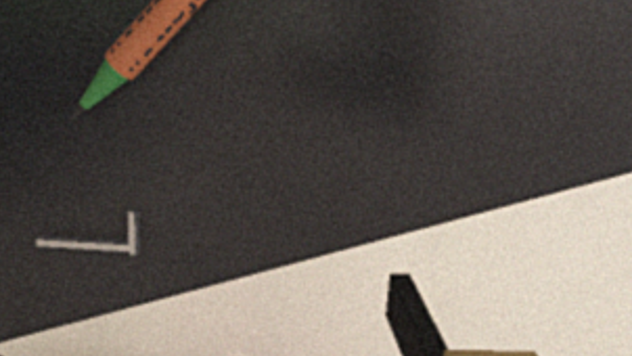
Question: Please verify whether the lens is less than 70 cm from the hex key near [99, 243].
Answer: yep

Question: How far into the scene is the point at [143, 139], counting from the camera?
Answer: 37.8 cm

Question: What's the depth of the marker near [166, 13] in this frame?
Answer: 34.6 cm

